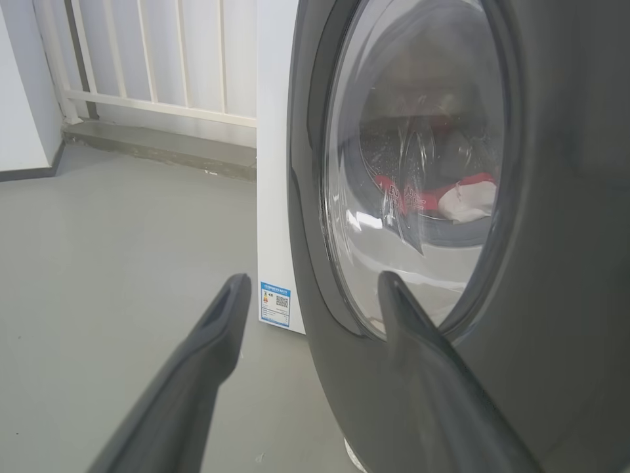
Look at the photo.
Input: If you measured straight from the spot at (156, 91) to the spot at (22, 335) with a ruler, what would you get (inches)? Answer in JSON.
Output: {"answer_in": 41.8}
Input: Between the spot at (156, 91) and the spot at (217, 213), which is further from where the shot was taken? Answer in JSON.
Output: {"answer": "spot at (156, 91)"}
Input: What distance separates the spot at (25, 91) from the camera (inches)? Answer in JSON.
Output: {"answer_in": 46.4}
